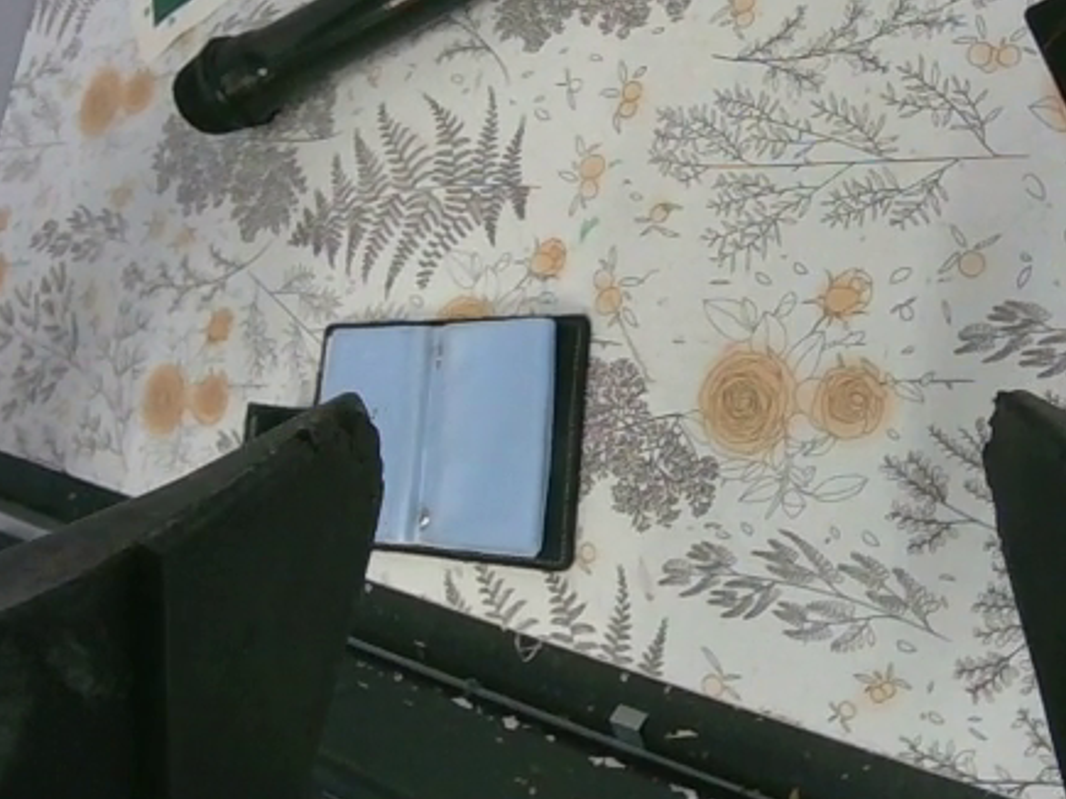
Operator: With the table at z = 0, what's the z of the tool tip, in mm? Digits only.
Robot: 229
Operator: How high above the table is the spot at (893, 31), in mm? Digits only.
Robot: 0
